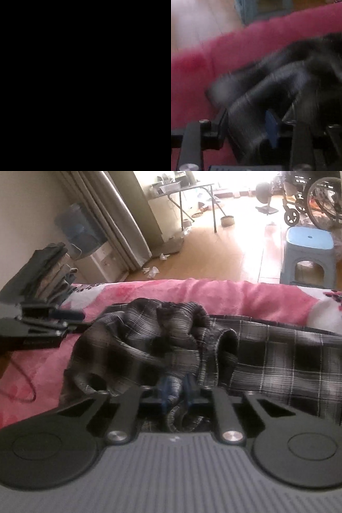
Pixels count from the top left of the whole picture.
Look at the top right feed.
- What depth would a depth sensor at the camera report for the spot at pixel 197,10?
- 1184 mm
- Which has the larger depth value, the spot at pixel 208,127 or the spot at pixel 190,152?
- the spot at pixel 208,127
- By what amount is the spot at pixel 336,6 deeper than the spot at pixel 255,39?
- 47 mm
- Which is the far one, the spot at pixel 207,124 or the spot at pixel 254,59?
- the spot at pixel 254,59
